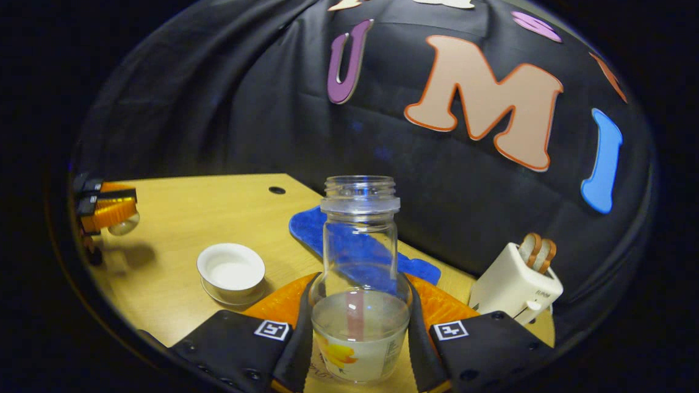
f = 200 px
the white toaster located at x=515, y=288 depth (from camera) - 186 mm.
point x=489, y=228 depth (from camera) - 373 mm.
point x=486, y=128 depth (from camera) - 324 mm.
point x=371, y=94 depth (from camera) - 473 mm.
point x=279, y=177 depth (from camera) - 809 mm.
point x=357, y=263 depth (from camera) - 98 mm.
